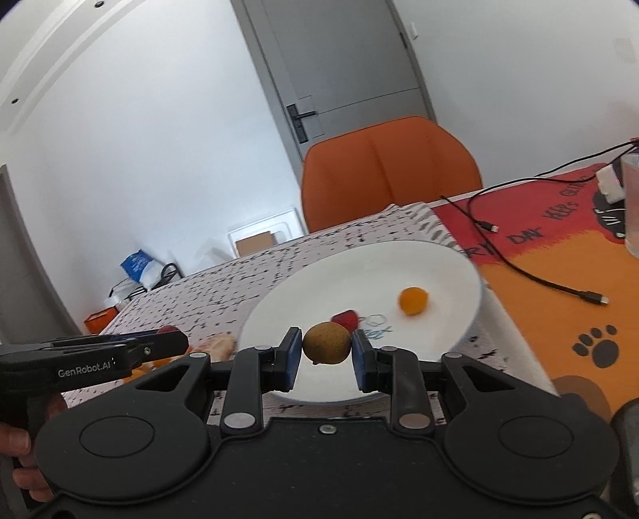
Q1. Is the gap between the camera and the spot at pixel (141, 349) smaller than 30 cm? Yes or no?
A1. Yes

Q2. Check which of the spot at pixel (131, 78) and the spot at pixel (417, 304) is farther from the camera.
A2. The spot at pixel (131, 78)

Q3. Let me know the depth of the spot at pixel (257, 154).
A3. 162.5 cm

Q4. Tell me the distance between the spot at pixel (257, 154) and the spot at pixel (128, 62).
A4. 121.0 cm

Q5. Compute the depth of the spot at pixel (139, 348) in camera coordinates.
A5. 14.6 cm

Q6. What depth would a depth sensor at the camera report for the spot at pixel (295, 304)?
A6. 29.8 cm

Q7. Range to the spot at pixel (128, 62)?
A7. 130.6 cm

